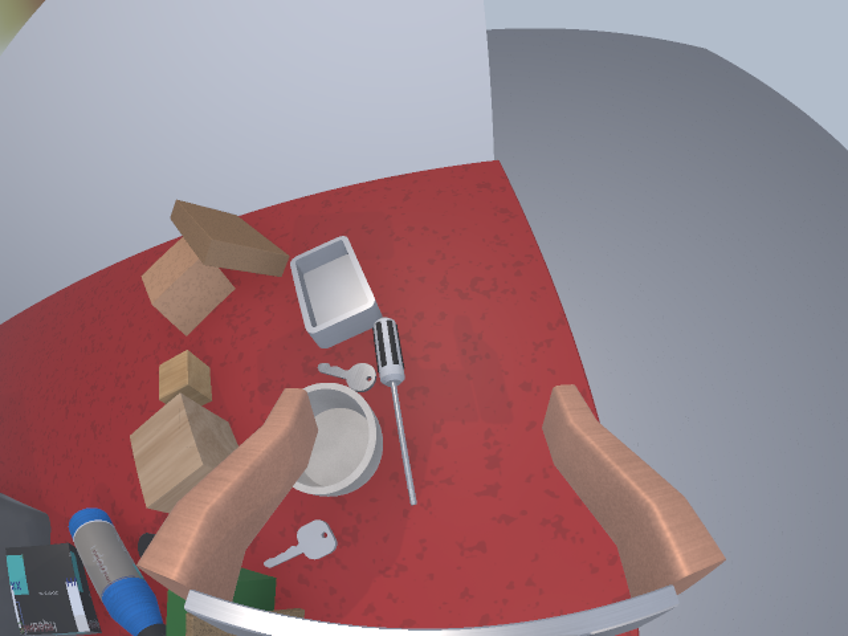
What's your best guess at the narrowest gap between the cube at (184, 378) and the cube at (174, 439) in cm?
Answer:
2.7 centimeters
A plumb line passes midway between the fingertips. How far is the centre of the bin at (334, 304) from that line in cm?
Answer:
16.7 centimeters
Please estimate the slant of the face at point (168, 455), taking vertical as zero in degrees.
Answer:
90°
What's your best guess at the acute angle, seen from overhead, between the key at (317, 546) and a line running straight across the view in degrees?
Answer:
32°
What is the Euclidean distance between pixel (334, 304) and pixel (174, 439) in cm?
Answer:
16.3 centimeters
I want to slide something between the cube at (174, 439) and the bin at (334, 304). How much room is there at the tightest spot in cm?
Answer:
9.7 centimeters
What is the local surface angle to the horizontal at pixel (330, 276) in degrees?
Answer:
0°
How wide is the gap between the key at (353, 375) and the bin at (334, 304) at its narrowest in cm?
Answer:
1.4 centimeters
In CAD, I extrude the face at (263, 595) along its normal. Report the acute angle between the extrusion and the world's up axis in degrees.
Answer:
90°
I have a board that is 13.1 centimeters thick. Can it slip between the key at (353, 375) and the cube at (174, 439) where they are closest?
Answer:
no
